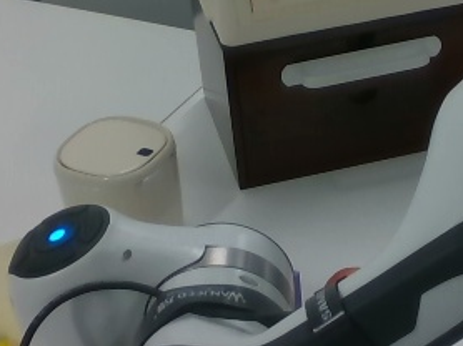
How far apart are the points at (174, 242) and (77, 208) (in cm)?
6.8
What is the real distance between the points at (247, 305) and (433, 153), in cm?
14.2
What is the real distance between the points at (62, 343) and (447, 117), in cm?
27.0
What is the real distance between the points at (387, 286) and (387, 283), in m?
0.002
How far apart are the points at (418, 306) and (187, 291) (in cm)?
15.0
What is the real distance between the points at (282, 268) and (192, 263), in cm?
6.1
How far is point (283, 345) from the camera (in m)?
0.54
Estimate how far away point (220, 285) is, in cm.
60.7
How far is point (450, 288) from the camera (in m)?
0.53
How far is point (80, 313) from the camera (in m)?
0.61
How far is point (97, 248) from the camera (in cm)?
61.2
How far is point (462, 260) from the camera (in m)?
0.52
